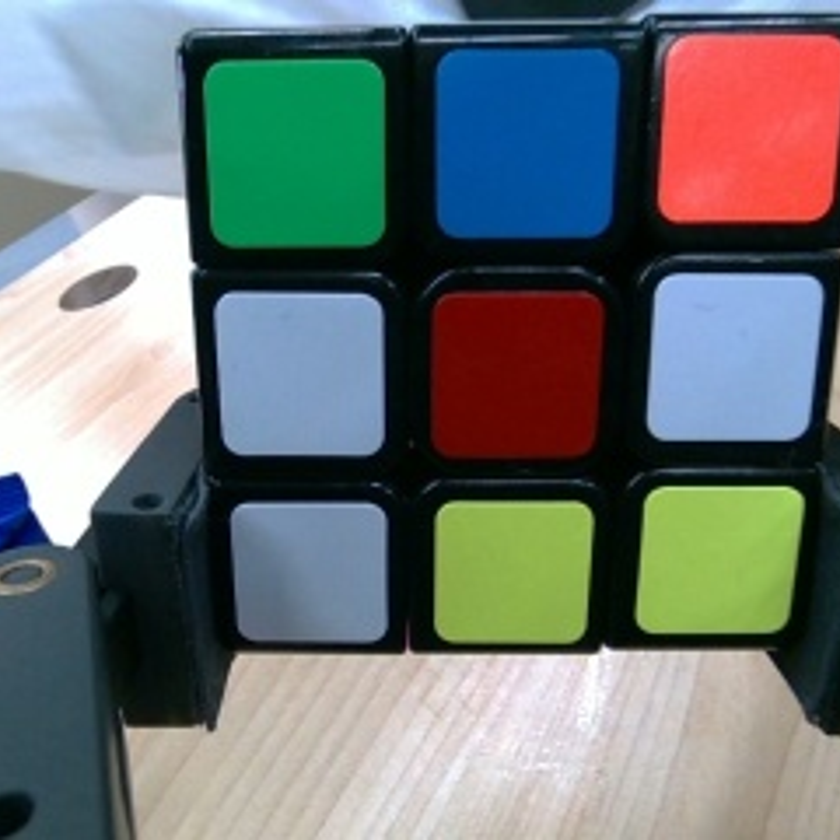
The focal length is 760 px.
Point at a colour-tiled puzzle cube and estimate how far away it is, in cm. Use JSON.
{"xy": [519, 341], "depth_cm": 7.5}
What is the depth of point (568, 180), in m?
0.071
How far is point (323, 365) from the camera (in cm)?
7.6
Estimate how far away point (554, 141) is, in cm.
7.0
